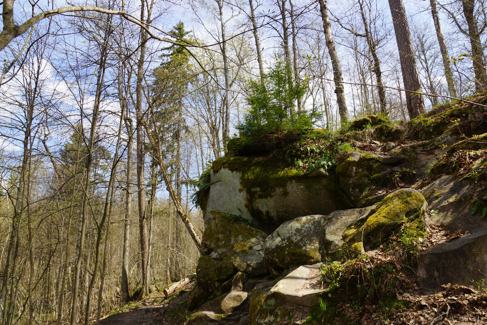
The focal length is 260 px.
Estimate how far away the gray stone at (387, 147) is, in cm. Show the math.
Opposite edges: (383, 151), (393, 142)
True span ≈ 29.6 cm
Apparent span = sqrt((393 - 383)^2 + (151 - 142)^2) = 13 px
Distance = focal length * true span / apparent span = 260 * 29.6 / 13 = 592.0 cm
